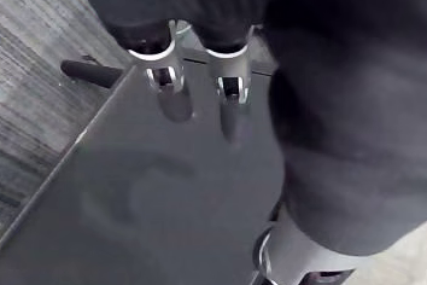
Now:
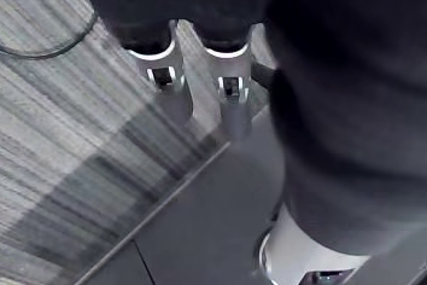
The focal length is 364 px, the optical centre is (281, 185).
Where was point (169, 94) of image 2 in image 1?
on the gripper
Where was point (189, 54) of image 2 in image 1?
[20, 72]
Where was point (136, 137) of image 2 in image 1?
out of view
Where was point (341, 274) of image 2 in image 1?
on the gripper
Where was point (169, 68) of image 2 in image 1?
on the gripper
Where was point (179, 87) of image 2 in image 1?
on the gripper
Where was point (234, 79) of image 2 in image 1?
on the gripper
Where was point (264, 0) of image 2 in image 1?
on the gripper
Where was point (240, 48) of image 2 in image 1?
on the gripper
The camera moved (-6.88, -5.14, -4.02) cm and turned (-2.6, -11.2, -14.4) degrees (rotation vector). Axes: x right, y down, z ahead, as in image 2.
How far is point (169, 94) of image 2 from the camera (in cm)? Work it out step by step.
Match in image 1: it moves with the camera, so can't triangulate
Depth ~ 15.2 cm
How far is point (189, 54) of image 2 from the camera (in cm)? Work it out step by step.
Match in image 1: (20, 72)
Lens distortion: small
Without the rotation = (20, 72) rotated by (2.6, 11.2, 14.4) degrees = (145, 18)
Shift in x = 145 - 189 = -44 px
Pixels from centre = 145 - 281 = -136 px
Depth = (focal length * move right - pixels from centre * move ahead) / shift = (364 * (-6.88) - (-136) * (-4.02)) / (-44) = (-2504.32 - 546.72) / (-44) = -3051.04 / (-44) = 69.3 cm
